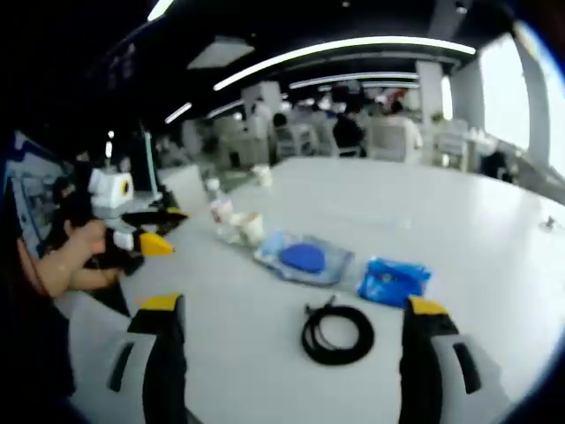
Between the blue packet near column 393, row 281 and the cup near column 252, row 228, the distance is 13in.
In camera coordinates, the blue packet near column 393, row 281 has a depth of 11in.
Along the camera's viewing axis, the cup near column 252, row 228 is 17in out.
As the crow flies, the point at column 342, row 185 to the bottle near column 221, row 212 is 18in.
